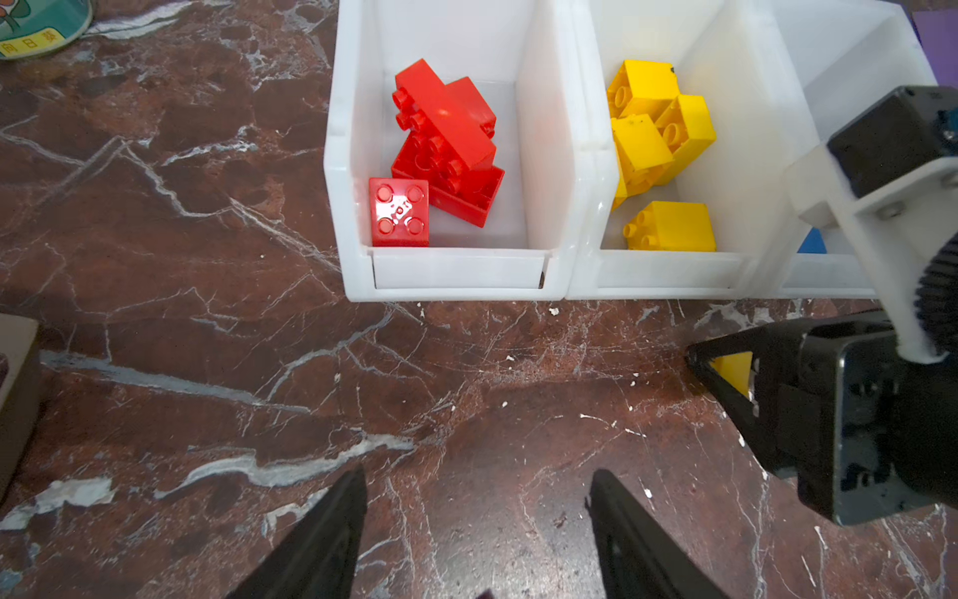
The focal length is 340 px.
how far forward must the claw go to be level with the yellow brick seen at (673, 225)
Give it in millimeters. Tell me briefly. -> 144 mm or so.
Still short of the red plastic studded brick seen at (397, 196) after the jaws advance 90 mm straight ahead? -> Yes.
How far must I translate sideways so my jaws align with the yellow brick seen at (673, 225), in millimeters? Tell me briefly. -> 125 mm to the right, approximately.
Looking at the gripper, is the red plastic studded brick seen at (397, 196) off to its left or its right? Tell me briefly. -> From what I can see, left.
